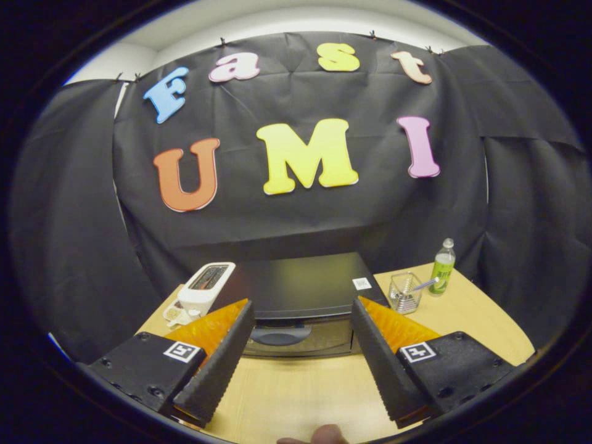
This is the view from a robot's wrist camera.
**Question:** Determine the distance from the white pop-up toaster at (205, 285) to the black toaster oven at (300, 290).
**Answer:** ~26.6 centimetres.

**Question:** Could you estimate how far the white pop-up toaster at (205, 285) is from the camera?
**Answer:** ~46.3 centimetres.

**Question:** Guess how far the green bottle at (443, 266) is from the lens.
**Answer:** ~43.4 centimetres.

